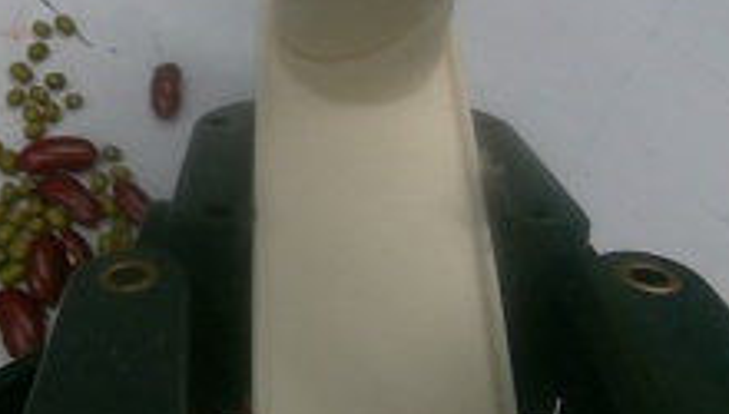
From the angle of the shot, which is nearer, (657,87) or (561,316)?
(561,316)

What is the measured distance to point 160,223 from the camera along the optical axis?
3.30 inches

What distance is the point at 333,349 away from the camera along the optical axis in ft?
0.257

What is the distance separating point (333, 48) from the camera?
94 mm

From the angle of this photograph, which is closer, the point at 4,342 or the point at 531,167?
the point at 531,167

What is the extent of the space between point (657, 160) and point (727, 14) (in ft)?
0.279

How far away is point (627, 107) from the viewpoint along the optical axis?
0.752ft

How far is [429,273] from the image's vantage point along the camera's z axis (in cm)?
8.3

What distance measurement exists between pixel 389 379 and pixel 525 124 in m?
0.148

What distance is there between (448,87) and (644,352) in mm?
45

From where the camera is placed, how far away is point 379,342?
0.079 meters

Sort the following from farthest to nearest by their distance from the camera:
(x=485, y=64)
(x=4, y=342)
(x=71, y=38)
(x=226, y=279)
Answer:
(x=485, y=64), (x=71, y=38), (x=4, y=342), (x=226, y=279)

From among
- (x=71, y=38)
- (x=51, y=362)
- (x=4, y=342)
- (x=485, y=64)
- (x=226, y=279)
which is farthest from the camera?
(x=485, y=64)

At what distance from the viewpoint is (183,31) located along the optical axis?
190 mm

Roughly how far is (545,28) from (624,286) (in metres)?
0.178

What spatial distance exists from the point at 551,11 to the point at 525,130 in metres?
0.054

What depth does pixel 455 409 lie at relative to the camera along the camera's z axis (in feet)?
0.249

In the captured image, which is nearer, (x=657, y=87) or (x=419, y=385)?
(x=419, y=385)

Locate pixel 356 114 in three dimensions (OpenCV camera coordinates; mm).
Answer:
(-1, -12, 94)

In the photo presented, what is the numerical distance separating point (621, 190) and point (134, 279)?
0.168 meters

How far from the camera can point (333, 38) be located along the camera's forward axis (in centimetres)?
9.3

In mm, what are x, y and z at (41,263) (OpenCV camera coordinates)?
(-69, 12, 148)

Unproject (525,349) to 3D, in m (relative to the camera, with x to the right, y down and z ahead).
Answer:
(0.018, 0.016, 0.084)
